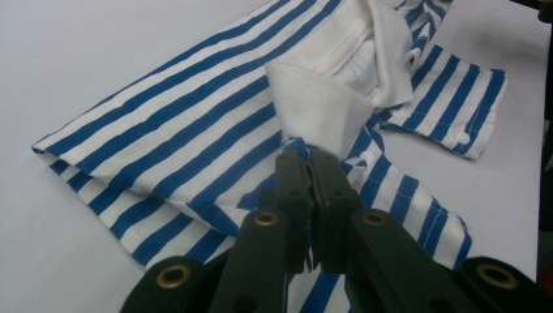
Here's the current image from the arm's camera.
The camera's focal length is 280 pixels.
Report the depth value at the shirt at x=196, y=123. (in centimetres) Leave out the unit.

17

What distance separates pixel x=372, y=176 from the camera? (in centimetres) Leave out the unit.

17

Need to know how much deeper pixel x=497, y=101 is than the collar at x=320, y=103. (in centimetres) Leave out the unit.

8

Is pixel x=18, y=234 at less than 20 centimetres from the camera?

Yes.

